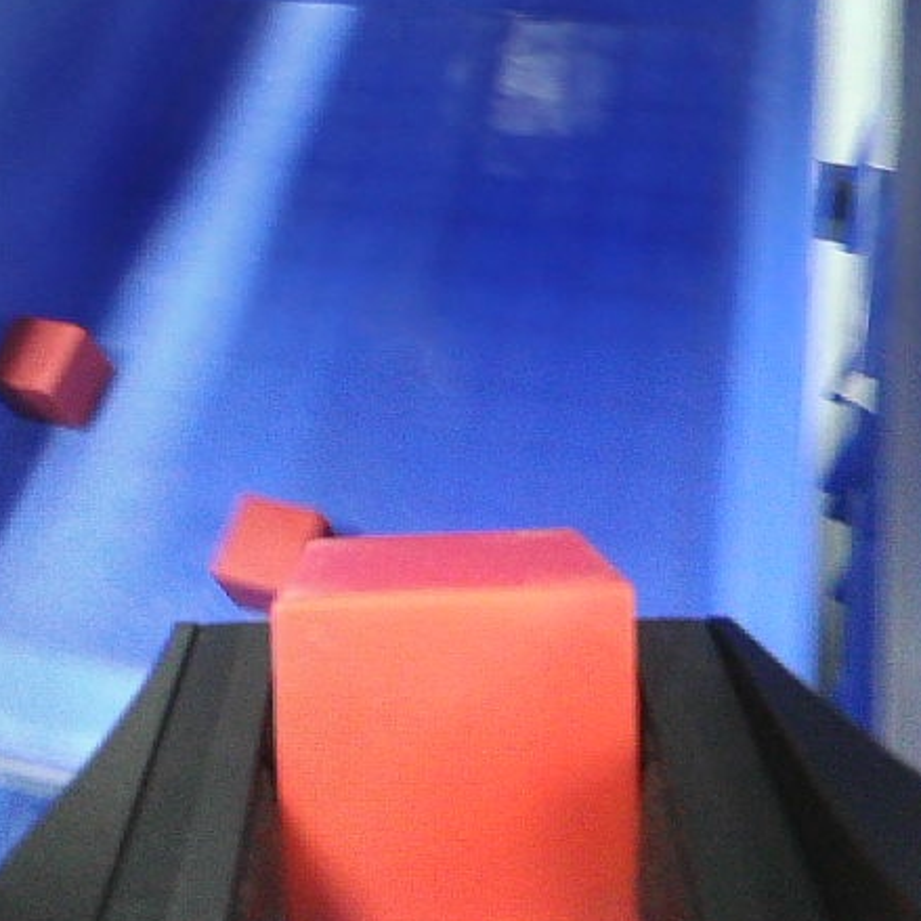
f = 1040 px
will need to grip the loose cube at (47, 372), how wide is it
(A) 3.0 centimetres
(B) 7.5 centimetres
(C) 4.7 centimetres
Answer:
(C) 4.7 centimetres
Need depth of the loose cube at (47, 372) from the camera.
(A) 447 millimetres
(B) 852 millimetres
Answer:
(A) 447 millimetres
